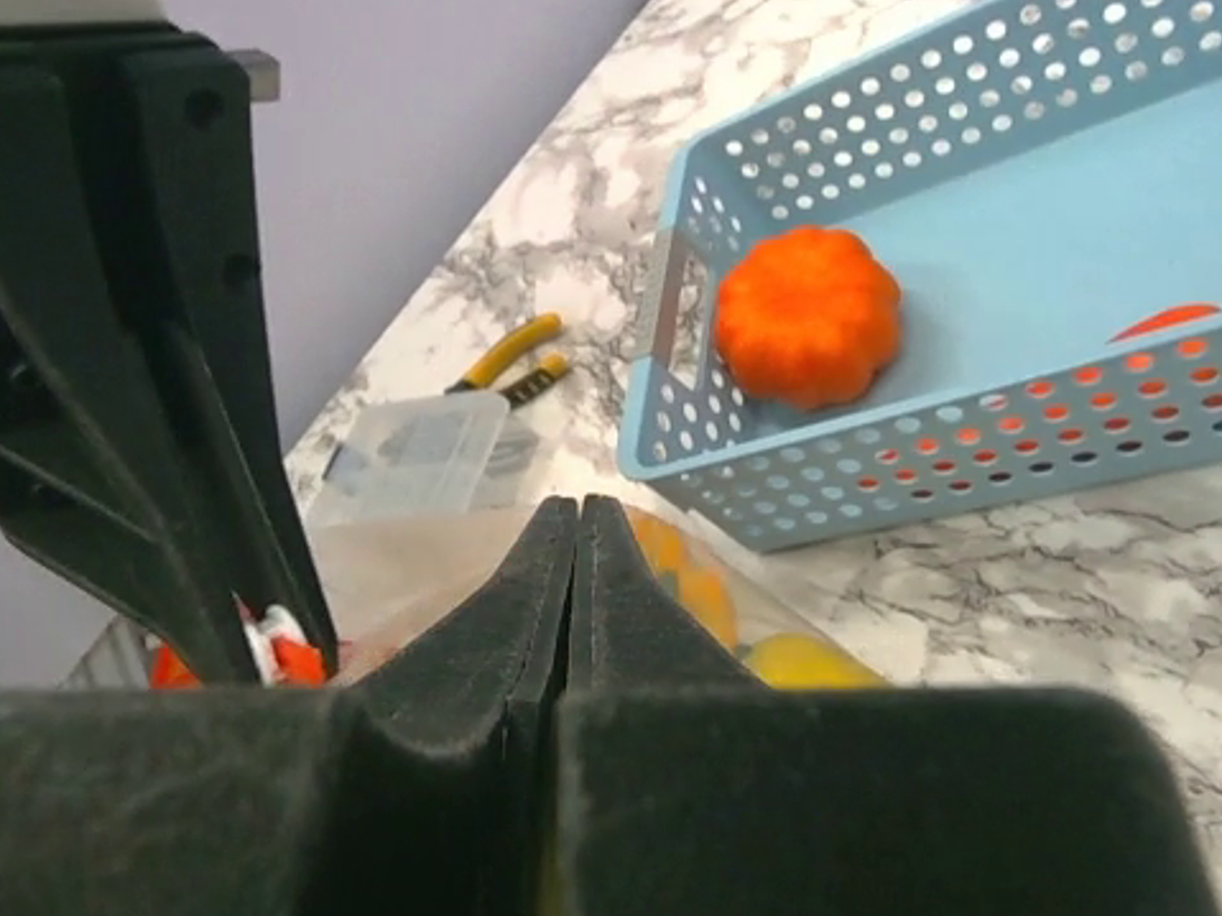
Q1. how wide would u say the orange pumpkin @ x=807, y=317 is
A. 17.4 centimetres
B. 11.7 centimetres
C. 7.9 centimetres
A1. C

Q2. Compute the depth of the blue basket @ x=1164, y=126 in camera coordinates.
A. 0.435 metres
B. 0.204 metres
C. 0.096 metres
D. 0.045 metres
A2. A

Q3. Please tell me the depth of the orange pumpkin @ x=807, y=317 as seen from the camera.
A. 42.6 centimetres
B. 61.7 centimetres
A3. A

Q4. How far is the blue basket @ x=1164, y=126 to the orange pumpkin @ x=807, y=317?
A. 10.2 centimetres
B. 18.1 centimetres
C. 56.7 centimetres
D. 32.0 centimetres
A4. B

